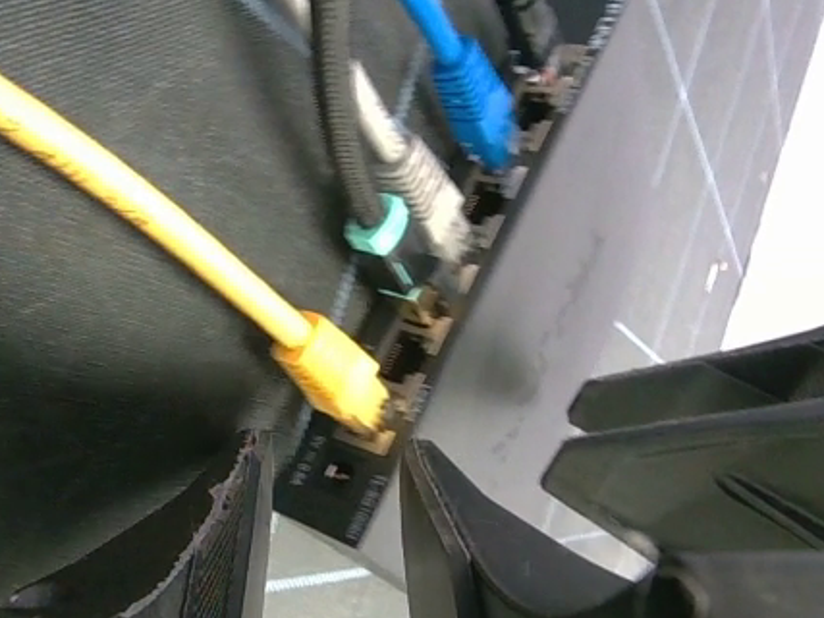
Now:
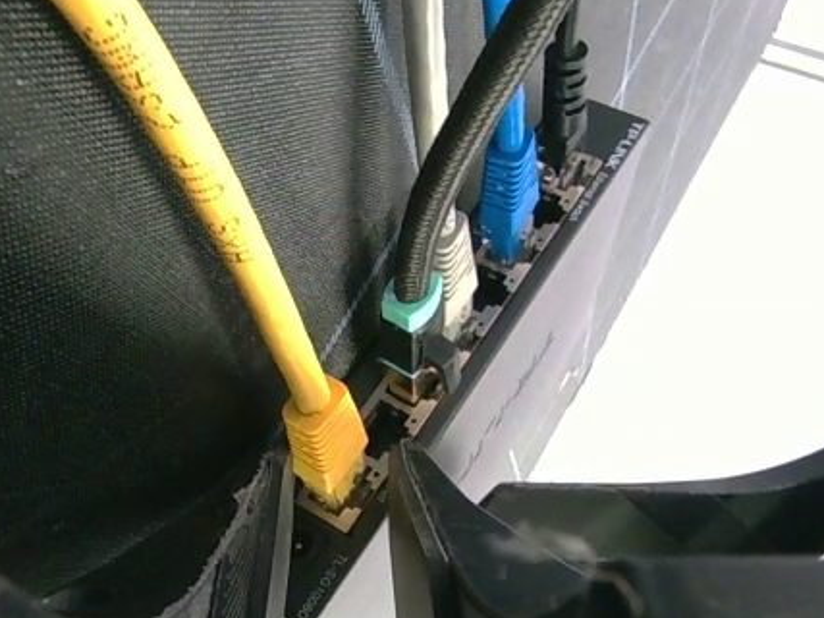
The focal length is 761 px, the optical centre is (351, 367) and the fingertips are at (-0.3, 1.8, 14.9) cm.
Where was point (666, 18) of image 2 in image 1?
out of view
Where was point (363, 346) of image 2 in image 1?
[368, 285]
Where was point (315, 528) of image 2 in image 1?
[349, 455]
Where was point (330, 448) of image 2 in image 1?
[333, 378]
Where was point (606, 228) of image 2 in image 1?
[625, 112]
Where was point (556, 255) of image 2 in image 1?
[551, 150]
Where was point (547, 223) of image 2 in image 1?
[534, 122]
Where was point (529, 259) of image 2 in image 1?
[522, 162]
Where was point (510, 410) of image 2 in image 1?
[571, 318]
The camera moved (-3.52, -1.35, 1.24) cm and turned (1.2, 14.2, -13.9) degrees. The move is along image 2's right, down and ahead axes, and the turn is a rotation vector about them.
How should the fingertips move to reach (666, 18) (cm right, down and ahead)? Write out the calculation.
In image 1: out of view, so can't triangulate
Depth ≈ 28.1 cm
Right of the camera ≈ 11.8 cm
Down from the camera ≈ -13.0 cm
Offset = (right, down, depth) - fingertips = (11.8, -13.0, 28.1) - (-0.3, 1.8, 14.9) = (12.1, -14.8, 13.2) cm
Is that point where the fingertips would close? no
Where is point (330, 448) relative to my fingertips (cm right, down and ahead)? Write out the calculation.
In image 1: (333, 378)
Lens distortion: small
Corrected for the turn = (333, 378) rotated by (-1.2, -14.2, 13.9) degrees = (137, 366)
Shift in x = 137 - 330 = -193 px
Pixels from centre = 137 - 351 = -214 px
Depth = (focal length · move right - pixels from centre · move ahead) / shift = (761 · (-3.52) - (-214) · 1.24) / (-193) = (-2678.72 - (-265.36)) / (-193) = -2413.36 / (-193) = 12.5 cm
Right of the camera = (x - centre x) · depth / focal length = (330 - 351) · 12.5 / 761 = -0.3 cm
Down from the camera = (y - centre y) · depth / focal length = (448 - 367) · 12.5 / 761 = 1.3 cm
Offset = (right, down, depth) - fingertips = (-0.3, 1.3, 12.5) - (-0.3, 1.8, 14.9) = (0.0, -0.5, -2.4) cm
Is that point where the fingertips would close? no
